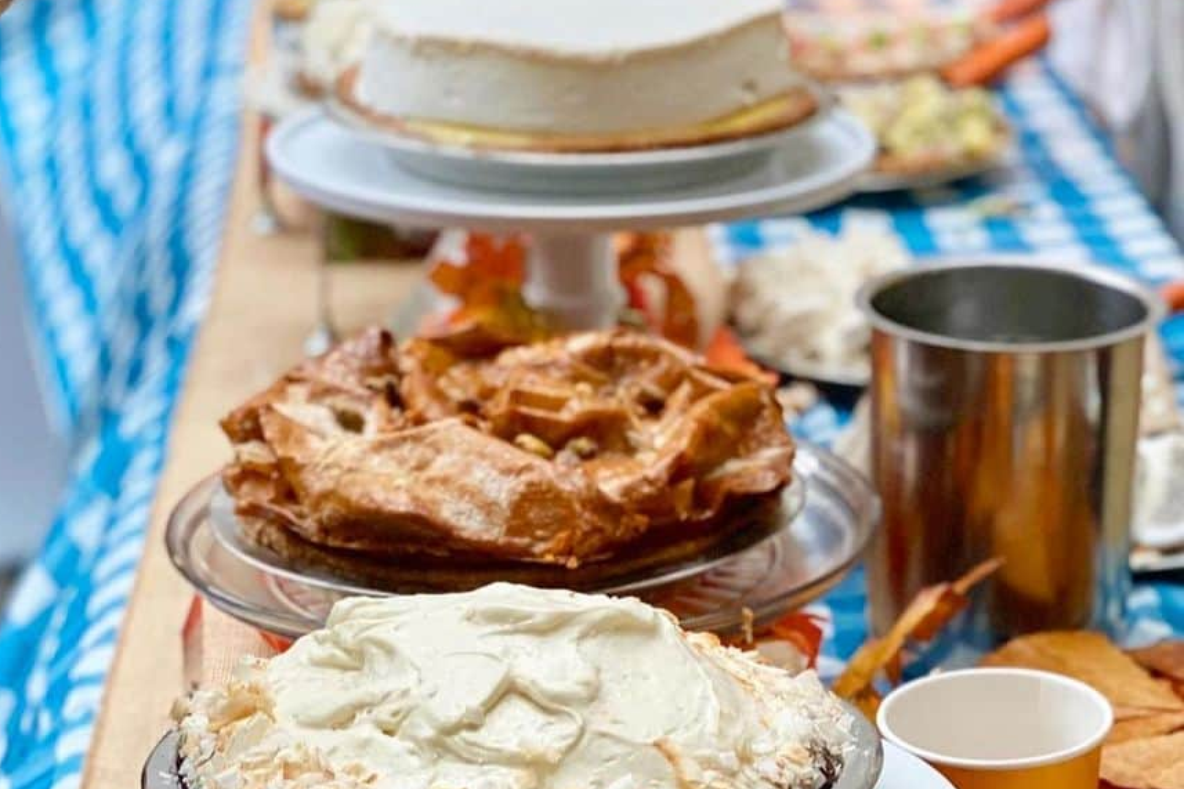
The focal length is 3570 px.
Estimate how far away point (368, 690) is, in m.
1.251
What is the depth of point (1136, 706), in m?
1.503
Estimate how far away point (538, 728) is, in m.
1.224
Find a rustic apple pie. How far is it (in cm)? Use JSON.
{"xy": [502, 458], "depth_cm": 151.8}
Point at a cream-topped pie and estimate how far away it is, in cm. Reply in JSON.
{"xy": [502, 742], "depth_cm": 121.8}
